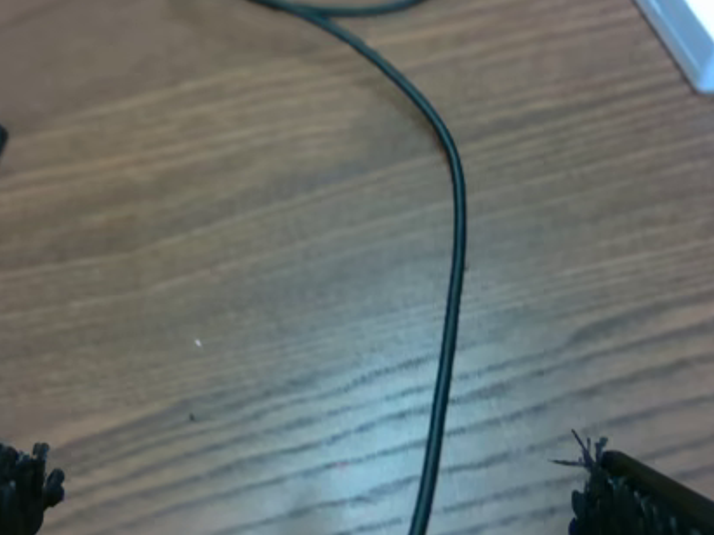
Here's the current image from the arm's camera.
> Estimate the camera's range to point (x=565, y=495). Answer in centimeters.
17.7
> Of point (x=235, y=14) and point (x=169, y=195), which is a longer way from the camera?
point (x=235, y=14)
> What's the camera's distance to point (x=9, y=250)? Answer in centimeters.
25.4
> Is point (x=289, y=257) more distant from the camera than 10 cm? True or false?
True
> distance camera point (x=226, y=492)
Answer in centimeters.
19.2
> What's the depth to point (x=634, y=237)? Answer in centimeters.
20.9
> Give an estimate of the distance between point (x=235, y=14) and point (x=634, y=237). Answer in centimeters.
22.4
